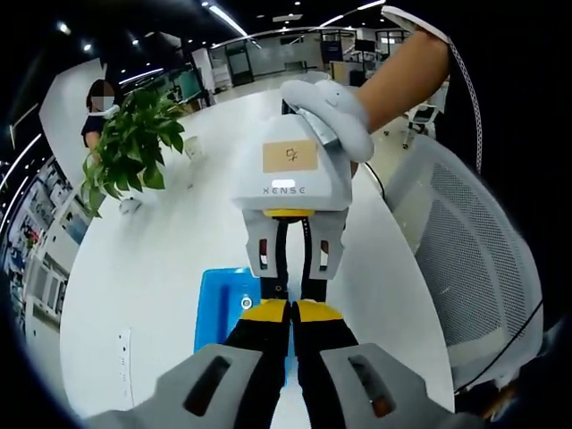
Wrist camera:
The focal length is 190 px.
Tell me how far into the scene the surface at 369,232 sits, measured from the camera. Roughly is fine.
about 32 cm
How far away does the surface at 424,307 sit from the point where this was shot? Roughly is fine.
about 21 cm
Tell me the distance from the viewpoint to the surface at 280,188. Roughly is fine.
about 9 cm
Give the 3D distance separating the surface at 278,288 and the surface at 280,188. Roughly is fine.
about 10 cm
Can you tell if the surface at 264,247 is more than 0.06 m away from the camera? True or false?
true
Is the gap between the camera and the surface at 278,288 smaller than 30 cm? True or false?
true
